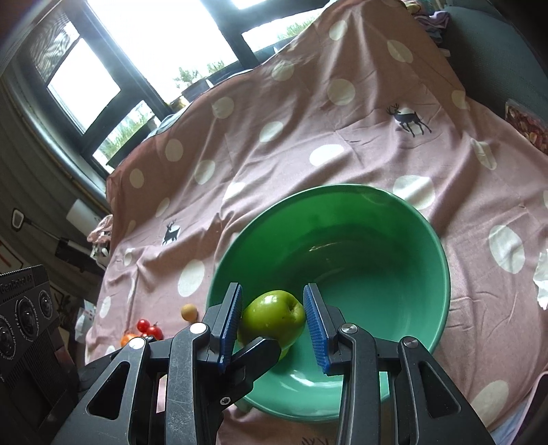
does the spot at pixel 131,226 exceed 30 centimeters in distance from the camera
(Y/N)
Y
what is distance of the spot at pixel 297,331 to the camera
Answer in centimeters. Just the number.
10.7
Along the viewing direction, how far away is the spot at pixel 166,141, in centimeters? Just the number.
55.8
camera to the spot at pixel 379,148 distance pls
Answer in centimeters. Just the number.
32.4
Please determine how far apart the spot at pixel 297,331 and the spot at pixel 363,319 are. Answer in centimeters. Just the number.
11.4
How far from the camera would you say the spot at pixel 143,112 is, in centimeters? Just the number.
98.0
